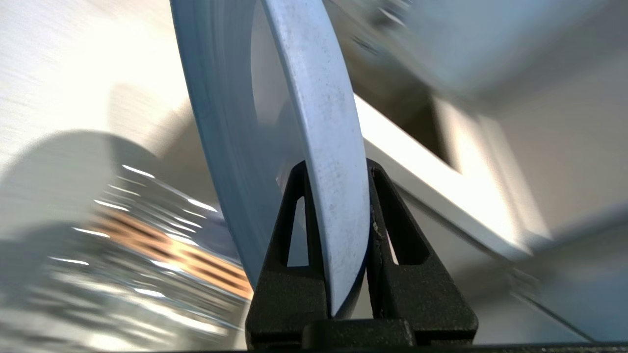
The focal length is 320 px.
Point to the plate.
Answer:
(319, 122)

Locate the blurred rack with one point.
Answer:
(147, 245)

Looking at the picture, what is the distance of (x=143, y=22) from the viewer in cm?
37.0

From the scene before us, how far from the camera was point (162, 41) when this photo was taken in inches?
14.98
